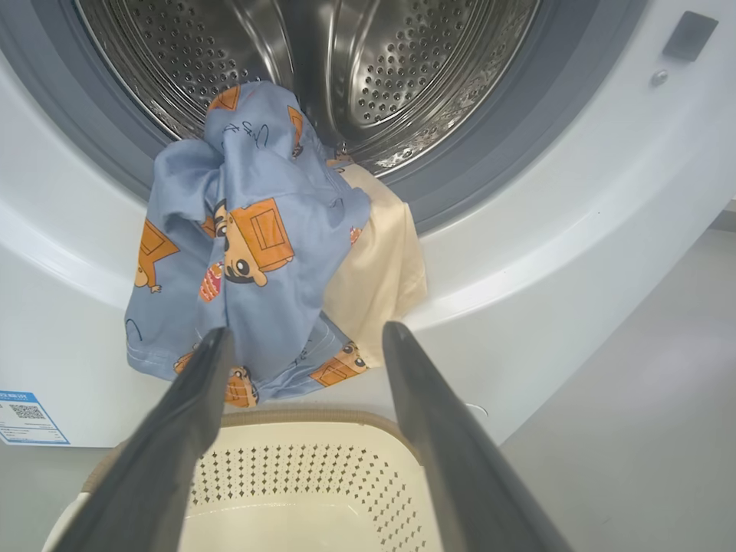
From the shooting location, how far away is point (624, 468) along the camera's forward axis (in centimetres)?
50.4

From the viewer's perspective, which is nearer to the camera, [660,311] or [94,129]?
[94,129]

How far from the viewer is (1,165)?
0.563 feet

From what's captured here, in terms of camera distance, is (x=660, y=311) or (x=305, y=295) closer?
(x=305, y=295)

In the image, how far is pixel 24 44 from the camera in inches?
5.60

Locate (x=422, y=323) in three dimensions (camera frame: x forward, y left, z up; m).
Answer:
(0.294, -0.041, -0.037)

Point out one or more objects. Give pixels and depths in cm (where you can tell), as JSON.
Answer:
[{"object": "steel drum", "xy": [381, 60]}, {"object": "blue-grey gasket", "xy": [59, 84], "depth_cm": 15.9}]

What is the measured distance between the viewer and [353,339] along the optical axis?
26.9 centimetres

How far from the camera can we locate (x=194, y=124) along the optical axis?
0.806ft

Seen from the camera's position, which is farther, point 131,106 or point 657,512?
point 657,512

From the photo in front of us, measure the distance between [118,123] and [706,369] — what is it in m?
0.889

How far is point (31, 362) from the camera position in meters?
0.259

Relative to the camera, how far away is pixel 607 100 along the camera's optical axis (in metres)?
0.213

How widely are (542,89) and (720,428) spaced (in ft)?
2.128

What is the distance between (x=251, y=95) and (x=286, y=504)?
0.391 m

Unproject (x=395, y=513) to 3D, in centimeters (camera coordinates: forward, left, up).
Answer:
(35.7, -2.6, -22.2)

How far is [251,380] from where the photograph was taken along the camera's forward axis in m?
0.225

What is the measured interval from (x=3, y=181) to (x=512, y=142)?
28.6 cm
